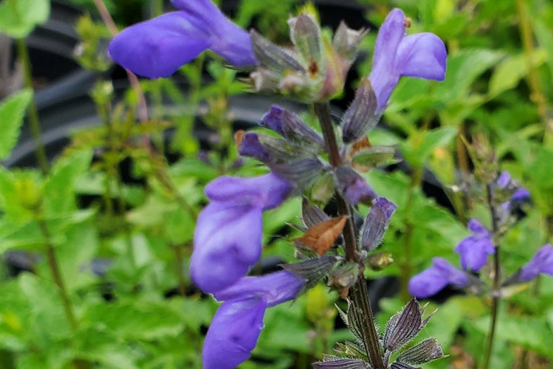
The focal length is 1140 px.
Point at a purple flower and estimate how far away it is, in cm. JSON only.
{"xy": [180, 37], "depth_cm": 24.6}
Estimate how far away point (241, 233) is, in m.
0.228
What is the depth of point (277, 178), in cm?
23.3
